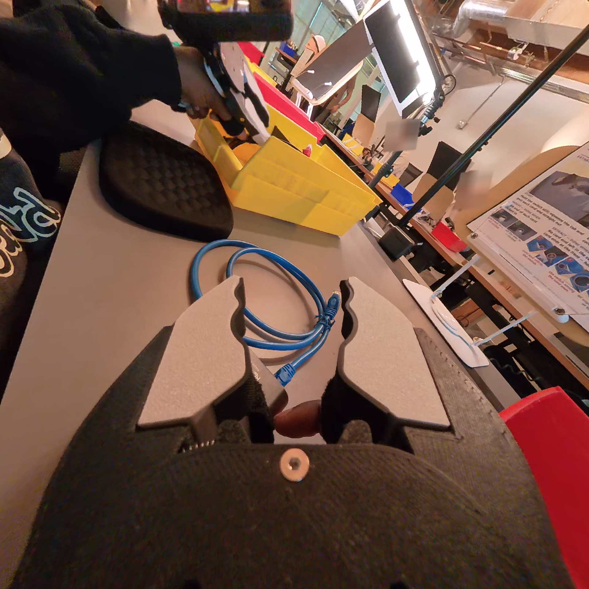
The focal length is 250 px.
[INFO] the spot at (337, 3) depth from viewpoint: 16.3 feet
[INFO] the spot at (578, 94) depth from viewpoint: 10.9 feet
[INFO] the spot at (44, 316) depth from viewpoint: 0.4 feet
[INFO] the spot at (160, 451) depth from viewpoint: 0.2 feet
